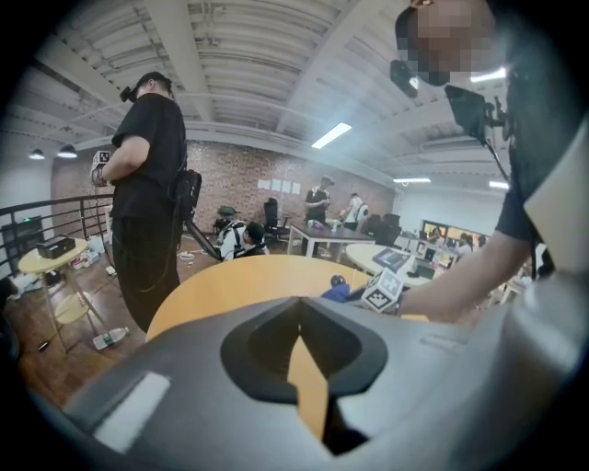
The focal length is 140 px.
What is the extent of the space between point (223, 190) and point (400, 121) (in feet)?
12.346

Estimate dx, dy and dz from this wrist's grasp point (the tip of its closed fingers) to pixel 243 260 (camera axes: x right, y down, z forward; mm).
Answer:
(-278, 108, 620)

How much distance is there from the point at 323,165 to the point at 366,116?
1779mm

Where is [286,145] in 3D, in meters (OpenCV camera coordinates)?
(-0.148, -2.110, 3.095)

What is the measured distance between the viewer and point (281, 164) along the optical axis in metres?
3.227

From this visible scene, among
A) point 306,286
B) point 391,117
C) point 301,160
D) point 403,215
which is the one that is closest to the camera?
point 306,286

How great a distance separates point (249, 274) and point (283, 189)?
3.046m

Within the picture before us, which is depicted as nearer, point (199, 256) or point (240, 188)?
point (199, 256)

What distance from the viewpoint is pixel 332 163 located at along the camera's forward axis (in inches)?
141.07

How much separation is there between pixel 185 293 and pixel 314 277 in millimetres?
568

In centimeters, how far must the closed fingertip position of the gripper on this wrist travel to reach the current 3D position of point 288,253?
218.5

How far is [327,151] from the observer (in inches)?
123.62

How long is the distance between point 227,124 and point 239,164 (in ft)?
3.011

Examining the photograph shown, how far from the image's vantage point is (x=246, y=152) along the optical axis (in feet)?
9.546

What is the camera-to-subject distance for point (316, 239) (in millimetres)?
1577

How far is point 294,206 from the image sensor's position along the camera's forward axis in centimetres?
356.2

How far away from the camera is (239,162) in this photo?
292.4cm

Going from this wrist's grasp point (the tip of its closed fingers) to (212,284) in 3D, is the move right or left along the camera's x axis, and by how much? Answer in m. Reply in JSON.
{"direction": "left", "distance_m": 0.322}

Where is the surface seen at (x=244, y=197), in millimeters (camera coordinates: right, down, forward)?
(-1146, -813, 3142)

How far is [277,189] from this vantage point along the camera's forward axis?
3335 millimetres

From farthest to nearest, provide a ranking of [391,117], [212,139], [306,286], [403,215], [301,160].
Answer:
[403,215], [301,160], [212,139], [391,117], [306,286]

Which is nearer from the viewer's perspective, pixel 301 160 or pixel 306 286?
pixel 306 286

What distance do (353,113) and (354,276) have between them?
2704mm

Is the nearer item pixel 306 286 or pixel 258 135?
pixel 306 286

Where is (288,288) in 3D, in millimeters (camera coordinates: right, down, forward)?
(-18, 242, 563)

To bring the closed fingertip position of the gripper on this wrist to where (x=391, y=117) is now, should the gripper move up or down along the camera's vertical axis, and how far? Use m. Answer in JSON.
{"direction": "up", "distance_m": 2.022}

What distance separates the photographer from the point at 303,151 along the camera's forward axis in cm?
325.3
